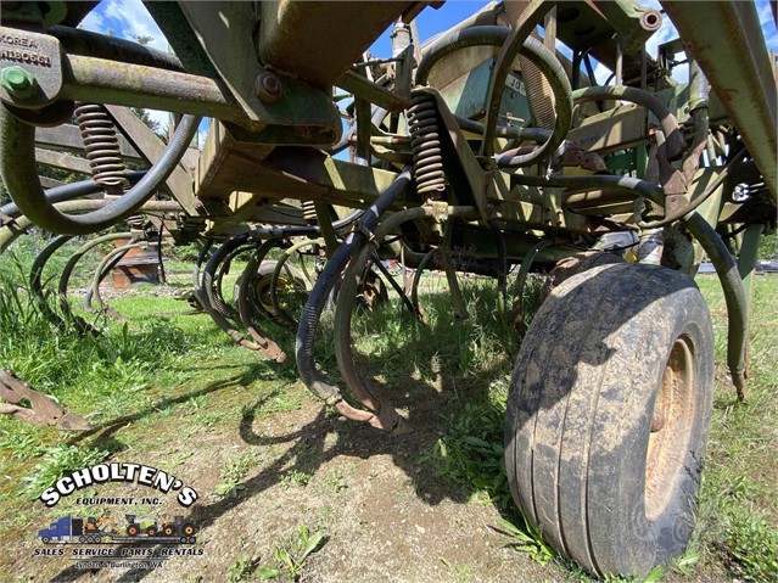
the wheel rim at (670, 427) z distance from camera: 122 cm
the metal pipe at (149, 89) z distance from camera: 71 cm
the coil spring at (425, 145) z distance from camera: 117 cm
